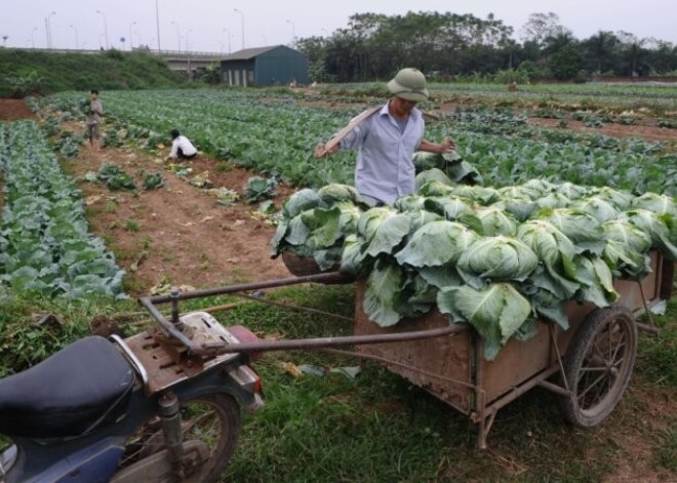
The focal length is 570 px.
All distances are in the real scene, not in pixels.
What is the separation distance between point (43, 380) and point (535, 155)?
876 cm

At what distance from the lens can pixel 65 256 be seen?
17.9 ft

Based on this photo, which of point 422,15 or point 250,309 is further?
point 422,15

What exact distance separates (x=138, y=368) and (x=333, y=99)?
34.0 m

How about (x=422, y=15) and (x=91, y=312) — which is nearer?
(x=91, y=312)

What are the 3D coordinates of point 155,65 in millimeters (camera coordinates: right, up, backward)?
(-21003, 20238, -65125)

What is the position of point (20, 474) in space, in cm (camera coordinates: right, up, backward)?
(-115, -84, -205)

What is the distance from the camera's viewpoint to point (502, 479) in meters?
2.88

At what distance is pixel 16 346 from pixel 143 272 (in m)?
2.48

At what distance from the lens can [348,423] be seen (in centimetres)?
326

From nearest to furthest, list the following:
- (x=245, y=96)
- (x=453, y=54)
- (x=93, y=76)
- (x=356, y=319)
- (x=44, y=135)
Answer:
1. (x=356, y=319)
2. (x=44, y=135)
3. (x=245, y=96)
4. (x=93, y=76)
5. (x=453, y=54)

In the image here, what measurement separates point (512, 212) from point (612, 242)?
1.87 feet

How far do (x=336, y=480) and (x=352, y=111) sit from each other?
23.8 metres

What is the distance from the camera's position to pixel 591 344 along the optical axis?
3.08 meters

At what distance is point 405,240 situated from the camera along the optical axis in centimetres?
294

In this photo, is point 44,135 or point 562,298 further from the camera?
point 44,135

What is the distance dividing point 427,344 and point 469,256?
487mm

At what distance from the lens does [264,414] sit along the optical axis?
3295mm

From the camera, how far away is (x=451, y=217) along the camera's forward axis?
3137 mm

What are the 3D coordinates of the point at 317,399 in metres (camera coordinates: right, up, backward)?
(-0.13, -0.95, -3.42)

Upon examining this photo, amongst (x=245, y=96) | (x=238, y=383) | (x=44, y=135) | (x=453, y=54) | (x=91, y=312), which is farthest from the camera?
(x=453, y=54)

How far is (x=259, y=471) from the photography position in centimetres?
289

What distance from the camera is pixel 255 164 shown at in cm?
1083
